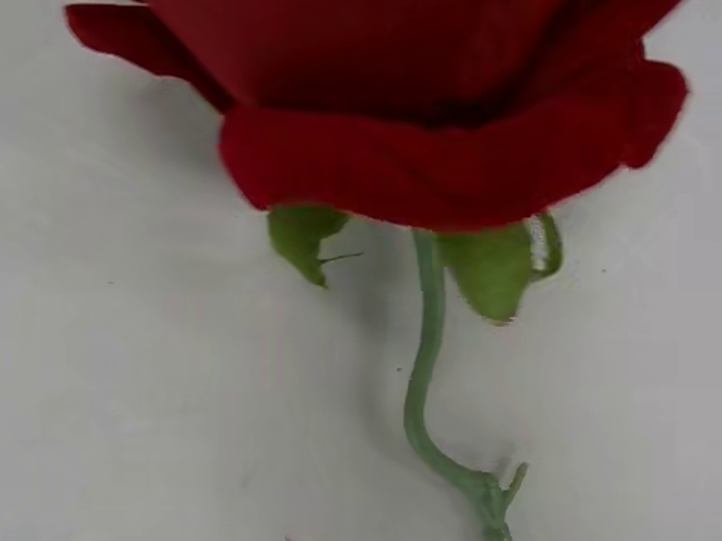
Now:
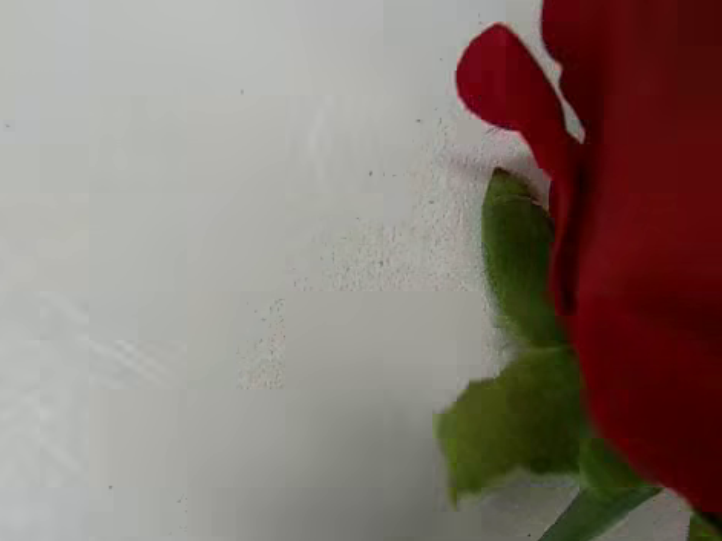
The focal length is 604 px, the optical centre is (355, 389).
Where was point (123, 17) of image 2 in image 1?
out of view
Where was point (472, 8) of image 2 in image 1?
out of view
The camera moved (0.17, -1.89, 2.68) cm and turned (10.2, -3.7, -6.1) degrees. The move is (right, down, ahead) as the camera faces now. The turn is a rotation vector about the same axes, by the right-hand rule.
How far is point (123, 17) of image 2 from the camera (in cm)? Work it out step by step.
In image 1: out of view, so can't triangulate
Depth ≈ 8.4 cm
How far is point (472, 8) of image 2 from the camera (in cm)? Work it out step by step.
In image 1: out of view, so can't triangulate
Depth ≈ 8.4 cm
